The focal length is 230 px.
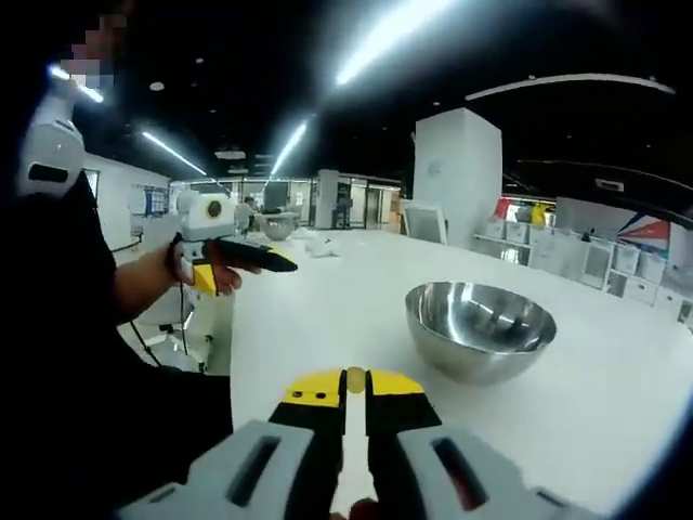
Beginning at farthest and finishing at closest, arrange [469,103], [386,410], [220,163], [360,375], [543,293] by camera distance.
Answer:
1. [220,163]
2. [469,103]
3. [543,293]
4. [360,375]
5. [386,410]

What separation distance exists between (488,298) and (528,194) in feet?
25.646

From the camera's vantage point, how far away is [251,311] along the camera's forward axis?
0.393 metres

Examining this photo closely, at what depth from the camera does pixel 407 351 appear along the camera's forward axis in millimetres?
305

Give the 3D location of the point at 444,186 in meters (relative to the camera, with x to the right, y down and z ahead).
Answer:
(1.254, -1.084, 3.042)

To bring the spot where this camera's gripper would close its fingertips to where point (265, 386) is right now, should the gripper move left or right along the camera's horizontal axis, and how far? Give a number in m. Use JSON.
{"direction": "left", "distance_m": 0.116}

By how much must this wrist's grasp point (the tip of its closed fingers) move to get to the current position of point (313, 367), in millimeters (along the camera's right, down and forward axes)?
(-67, 78, 132)

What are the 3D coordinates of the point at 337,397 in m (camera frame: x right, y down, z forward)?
(-0.008, 0.053, 0.077)

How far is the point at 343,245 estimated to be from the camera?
1.185 m

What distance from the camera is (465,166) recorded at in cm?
267.0

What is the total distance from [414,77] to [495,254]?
2.542 metres

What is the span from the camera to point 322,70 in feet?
7.144

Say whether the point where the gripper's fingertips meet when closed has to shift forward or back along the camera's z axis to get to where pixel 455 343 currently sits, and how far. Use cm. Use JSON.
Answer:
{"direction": "forward", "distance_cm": 4.8}

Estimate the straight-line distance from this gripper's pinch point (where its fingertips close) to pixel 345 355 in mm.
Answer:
181

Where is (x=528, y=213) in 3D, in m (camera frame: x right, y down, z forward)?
(1.946, -0.540, 2.038)

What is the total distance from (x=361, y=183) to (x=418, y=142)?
121.88 inches

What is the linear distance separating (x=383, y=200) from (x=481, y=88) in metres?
4.300

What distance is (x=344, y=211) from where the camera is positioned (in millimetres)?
6472

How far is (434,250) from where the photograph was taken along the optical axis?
119.6 centimetres

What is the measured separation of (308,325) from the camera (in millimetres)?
364

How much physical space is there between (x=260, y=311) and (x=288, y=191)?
659.6cm

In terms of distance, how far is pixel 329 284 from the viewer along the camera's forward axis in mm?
581

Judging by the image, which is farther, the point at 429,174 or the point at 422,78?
the point at 429,174

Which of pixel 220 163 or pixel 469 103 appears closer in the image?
pixel 469 103

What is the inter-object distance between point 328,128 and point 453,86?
2.736 m

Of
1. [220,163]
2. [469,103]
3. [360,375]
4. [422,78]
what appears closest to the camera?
[360,375]

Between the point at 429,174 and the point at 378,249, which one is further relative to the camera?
the point at 429,174
